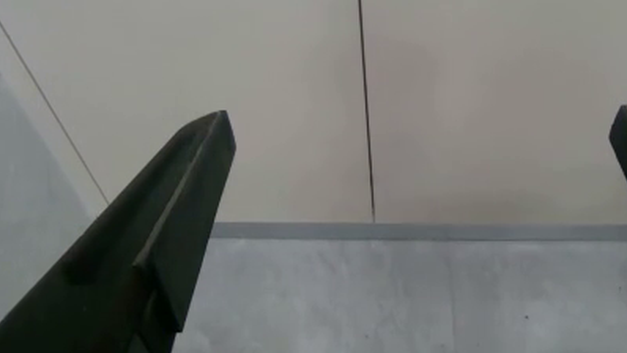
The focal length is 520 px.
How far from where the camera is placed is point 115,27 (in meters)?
0.59

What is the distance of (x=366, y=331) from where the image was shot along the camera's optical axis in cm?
80.0

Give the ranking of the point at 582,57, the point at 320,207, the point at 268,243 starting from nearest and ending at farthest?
the point at 582,57, the point at 320,207, the point at 268,243

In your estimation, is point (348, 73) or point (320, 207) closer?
point (348, 73)

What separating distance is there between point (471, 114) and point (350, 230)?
1.201ft

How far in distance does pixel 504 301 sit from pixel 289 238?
387 mm

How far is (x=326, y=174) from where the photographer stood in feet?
2.37

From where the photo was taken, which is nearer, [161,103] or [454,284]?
[161,103]

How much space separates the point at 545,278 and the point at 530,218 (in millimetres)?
137

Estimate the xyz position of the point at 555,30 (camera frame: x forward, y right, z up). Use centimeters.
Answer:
(51.0, 25.9, 15.7)

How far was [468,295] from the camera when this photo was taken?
2.665 ft

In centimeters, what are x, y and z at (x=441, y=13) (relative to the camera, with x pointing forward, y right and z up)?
(51.6, 13.4, 17.2)

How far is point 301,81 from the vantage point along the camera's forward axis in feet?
1.99

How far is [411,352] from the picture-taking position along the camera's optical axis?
0.77 m

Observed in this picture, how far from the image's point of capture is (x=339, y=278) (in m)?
0.87

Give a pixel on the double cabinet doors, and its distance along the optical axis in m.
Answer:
(517,32), 0.519 m

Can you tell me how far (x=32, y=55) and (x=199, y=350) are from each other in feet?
1.55

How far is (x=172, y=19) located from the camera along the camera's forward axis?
0.57 meters

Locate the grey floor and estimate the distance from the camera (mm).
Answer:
(405,315), 807 mm
